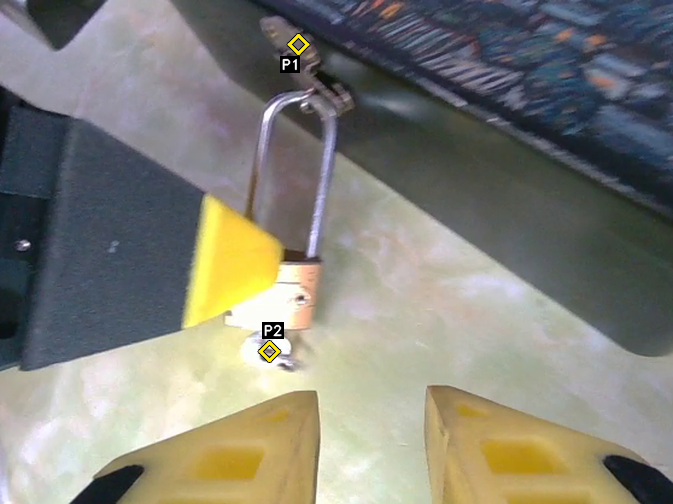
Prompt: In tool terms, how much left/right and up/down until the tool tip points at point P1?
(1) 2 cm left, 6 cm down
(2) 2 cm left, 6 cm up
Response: 2

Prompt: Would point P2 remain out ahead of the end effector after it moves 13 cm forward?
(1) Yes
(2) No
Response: 2

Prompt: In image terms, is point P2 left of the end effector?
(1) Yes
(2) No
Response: 1

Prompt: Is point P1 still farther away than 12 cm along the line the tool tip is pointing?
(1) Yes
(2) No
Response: 2

